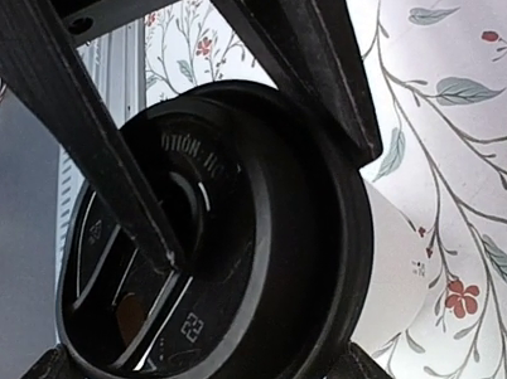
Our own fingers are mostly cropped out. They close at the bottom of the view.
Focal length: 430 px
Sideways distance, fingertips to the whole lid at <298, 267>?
Right: 1.6 cm.
